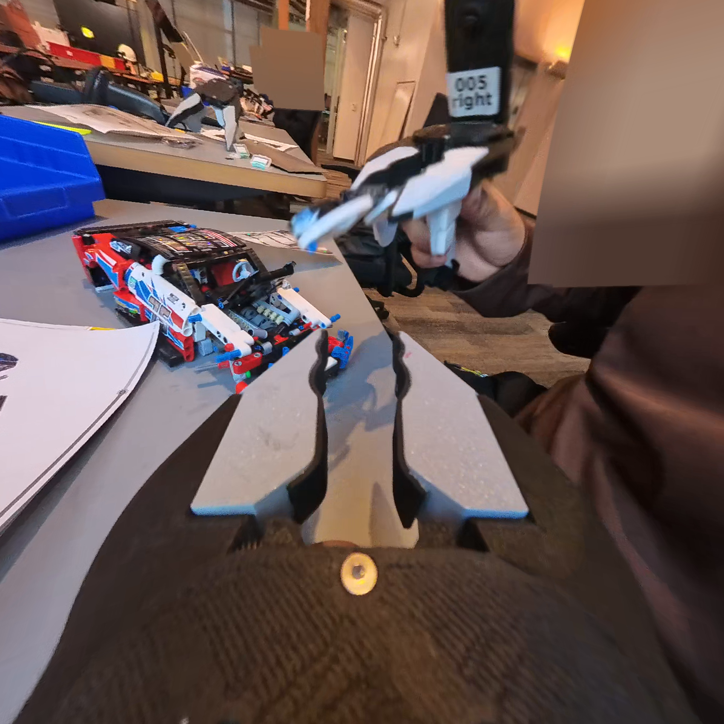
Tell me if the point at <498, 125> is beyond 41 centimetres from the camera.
no
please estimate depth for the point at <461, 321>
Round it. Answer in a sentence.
Relative to the camera, the point at <461, 321> sits at a depth of 194 centimetres.
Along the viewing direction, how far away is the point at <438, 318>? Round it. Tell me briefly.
The point at <438, 318> sits 190 centimetres from the camera.
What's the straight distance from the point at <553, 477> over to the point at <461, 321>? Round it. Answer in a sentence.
As the crow flies, the point at <553, 477> to the point at <461, 321> is 198 centimetres.
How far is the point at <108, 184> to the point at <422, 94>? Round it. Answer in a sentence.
The actual distance between the point at <108, 184> and the point at <422, 94> is close to 602 centimetres.
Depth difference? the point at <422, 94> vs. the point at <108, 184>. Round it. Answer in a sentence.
The depth offset of the point at <422, 94> relative to the point at <108, 184> is 432 centimetres.
